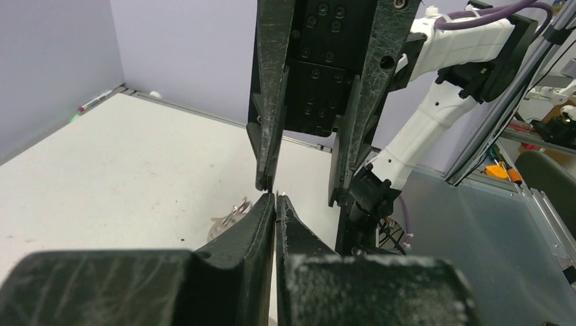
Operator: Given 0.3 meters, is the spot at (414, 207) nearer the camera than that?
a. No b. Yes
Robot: a
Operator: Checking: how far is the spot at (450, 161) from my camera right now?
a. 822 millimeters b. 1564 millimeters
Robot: a
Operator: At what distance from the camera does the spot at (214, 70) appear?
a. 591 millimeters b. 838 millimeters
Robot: b
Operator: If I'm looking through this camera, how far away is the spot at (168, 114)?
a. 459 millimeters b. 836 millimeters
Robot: b
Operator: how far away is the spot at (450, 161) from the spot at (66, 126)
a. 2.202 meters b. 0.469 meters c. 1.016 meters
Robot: c
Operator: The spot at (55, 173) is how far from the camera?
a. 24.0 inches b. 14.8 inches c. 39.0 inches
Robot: a
